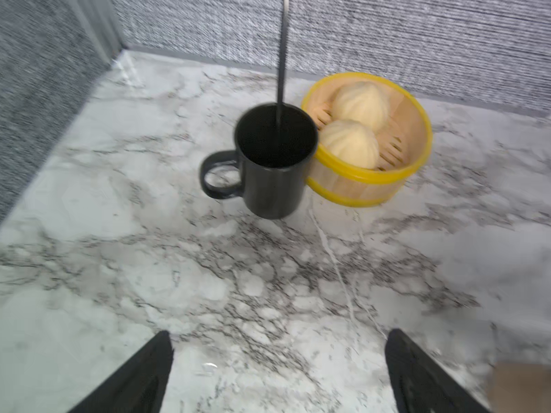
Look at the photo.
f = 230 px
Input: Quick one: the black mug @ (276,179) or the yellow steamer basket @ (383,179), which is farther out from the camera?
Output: the yellow steamer basket
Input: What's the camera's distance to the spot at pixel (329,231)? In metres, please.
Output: 0.281 metres
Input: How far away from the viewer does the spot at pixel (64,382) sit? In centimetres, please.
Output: 20.0 centimetres
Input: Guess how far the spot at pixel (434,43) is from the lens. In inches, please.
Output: 14.8 inches
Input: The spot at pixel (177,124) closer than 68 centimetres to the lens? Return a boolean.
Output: true
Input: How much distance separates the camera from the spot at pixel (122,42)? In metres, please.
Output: 0.426 metres
